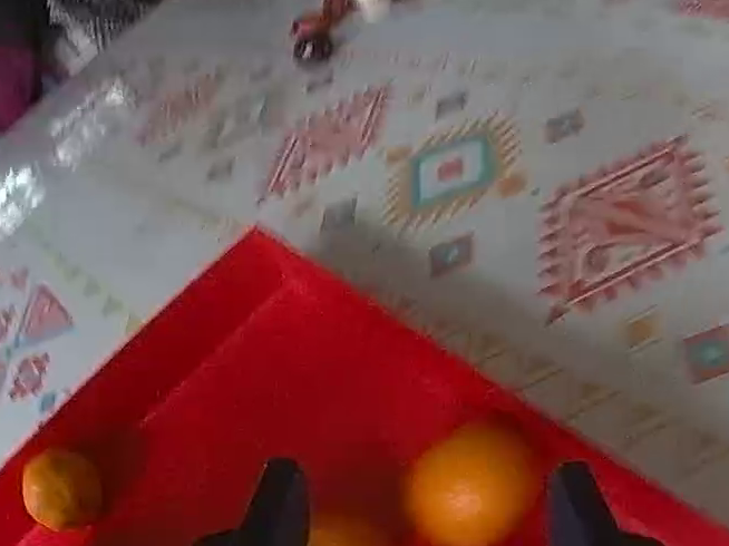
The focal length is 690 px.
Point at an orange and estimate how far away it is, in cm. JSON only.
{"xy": [467, 493], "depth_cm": 16.8}
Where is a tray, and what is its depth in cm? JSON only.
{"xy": [269, 357], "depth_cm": 26.7}
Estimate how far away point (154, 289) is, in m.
0.335
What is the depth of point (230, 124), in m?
0.430
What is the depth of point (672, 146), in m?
0.274
